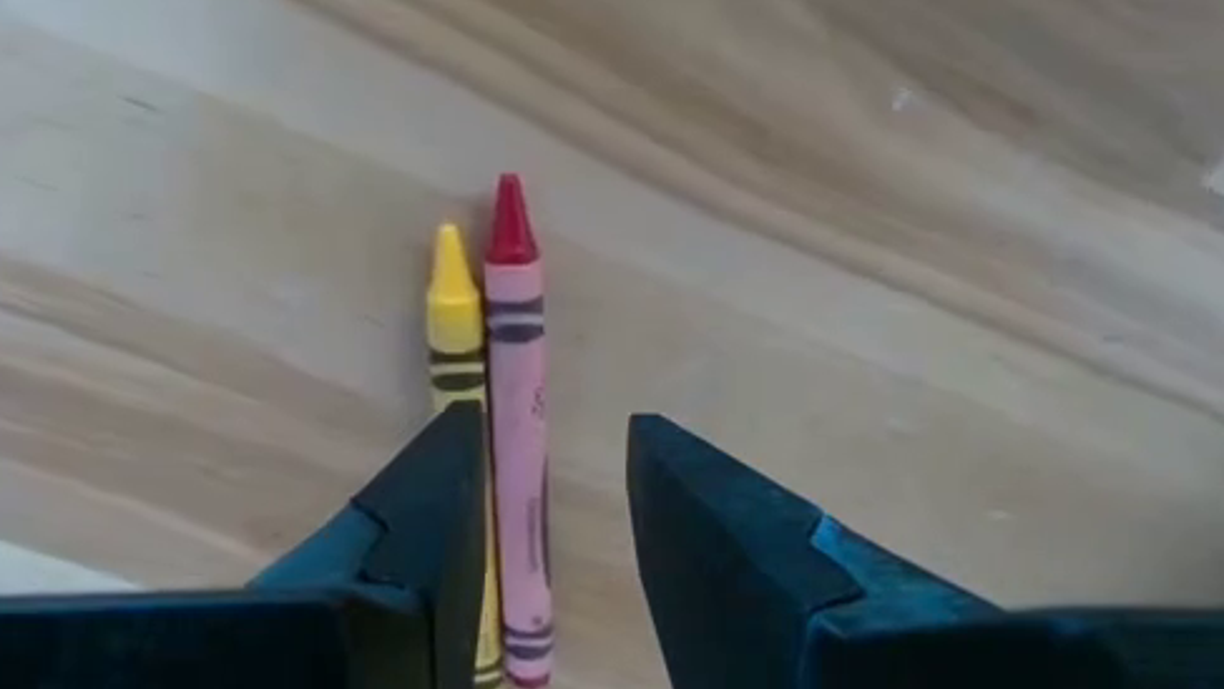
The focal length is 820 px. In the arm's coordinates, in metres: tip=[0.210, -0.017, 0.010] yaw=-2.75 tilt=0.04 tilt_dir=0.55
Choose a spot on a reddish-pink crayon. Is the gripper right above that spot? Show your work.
Reddish-pink crayon: at (513, 353)
Spot straight below the gripper: (569, 368)
Error right in the picture ≈ -0.008 m
Error up in the picture ≈ 0.006 m
Picture right, in the arm's axes = (cos(yaw), sin(yaw)) = (cos(-2.75), sin(-2.75)) = (-0.924, -0.382)
Picture up, in the arm's axes = (-sin(yaw), cos(yaw)) = (0.382, -0.924)
Move = error right × picture right + error up × picture up = -0.008 × (-0.924, -0.382) + 0.006 × (0.382, -0.924) = (0.010, -0.002) m
Goal = tip + move = (0.210, -0.017) + (0.010, -0.002) = (0.220, -0.019) m
Length of the move = √(0.010² + (-0.002)²) = 0.010 m
Lined up (within 0.02 m)? 0.010 < 0.02, so yes
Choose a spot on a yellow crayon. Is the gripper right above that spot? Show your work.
Yellow crayon: at (456, 340)
Spot straight below the gripper: (569, 368)
Error right in the picture ≈ -0.017 m
Error up in the picture ≈ 0.008 m
Picture right, in the arm's axes = (cos(yaw), sin(yaw)) = (cos(-2.75), sin(-2.75)) = (-0.924, -0.382)
Picture up, in the arm's axes = (-sin(yaw), cos(yaw)) = (0.382, -0.924)
Move = error right × picture right + error up × picture up = -0.017 × (-0.924, -0.382) + 0.008 × (0.382, -0.924) = (0.019, -0.001) m
Goal = tip + move = (0.210, -0.017) + (0.019, -0.001) = (0.229, -0.018) m
Length of the move = √(0.019² + (-0.001)²) = 0.019 m
Lined up (within 0.02 m)? 0.019 < 0.02, so yes
